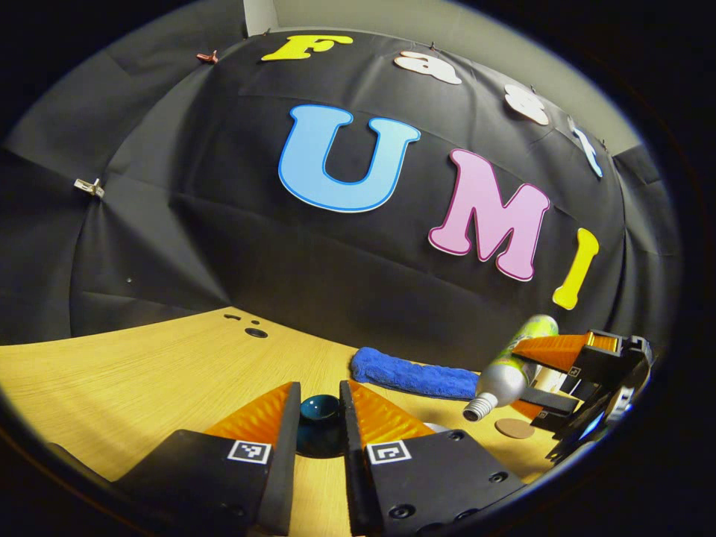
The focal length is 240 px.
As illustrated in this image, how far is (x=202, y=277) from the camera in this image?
1.852 ft

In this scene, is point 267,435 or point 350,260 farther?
point 350,260

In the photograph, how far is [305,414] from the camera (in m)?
0.104

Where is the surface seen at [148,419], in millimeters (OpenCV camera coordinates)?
(-186, 163, 110)

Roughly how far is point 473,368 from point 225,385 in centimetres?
66.2

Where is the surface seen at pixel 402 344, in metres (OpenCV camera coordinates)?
(0.123, 0.226, 0.599)

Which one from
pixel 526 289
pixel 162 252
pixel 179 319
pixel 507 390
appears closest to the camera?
pixel 507 390

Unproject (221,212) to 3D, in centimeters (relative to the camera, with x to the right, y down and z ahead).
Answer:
(-35.2, -17.0, 53.5)

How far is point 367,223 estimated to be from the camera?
55.2cm

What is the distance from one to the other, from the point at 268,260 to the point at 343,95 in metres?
0.573

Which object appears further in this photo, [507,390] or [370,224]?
[370,224]

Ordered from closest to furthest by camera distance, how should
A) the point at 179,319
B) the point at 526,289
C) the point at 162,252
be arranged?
the point at 179,319 < the point at 162,252 < the point at 526,289

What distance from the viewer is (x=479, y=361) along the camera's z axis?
23.71 inches

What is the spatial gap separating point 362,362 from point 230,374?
0.273m

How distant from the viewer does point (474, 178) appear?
536 mm

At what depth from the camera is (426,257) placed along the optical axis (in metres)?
0.563

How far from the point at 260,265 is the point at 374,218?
0.315 metres

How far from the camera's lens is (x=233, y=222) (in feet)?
1.784

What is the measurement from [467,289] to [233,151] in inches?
29.09

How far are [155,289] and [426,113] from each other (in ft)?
3.125

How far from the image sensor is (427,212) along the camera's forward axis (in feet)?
1.804

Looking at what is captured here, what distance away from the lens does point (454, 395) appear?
387 millimetres
